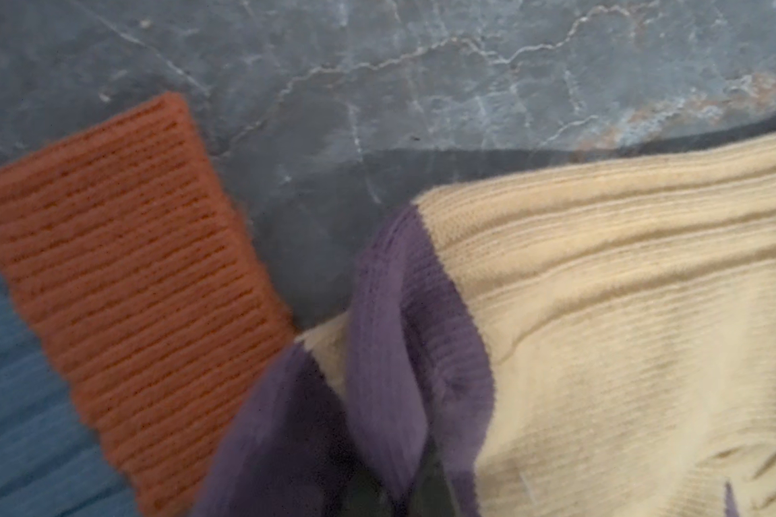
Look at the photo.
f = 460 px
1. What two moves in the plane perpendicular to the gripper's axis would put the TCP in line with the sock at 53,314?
63 mm to the left; 32 mm up
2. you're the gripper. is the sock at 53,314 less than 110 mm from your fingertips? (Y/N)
Y
